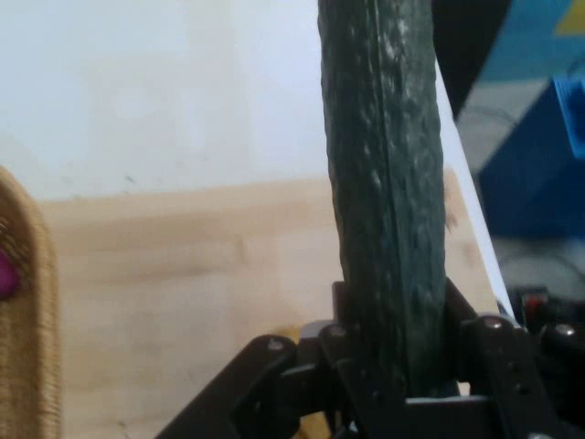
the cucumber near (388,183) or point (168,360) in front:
cucumber near (388,183)
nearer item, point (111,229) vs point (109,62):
point (111,229)
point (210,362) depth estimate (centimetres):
37.1
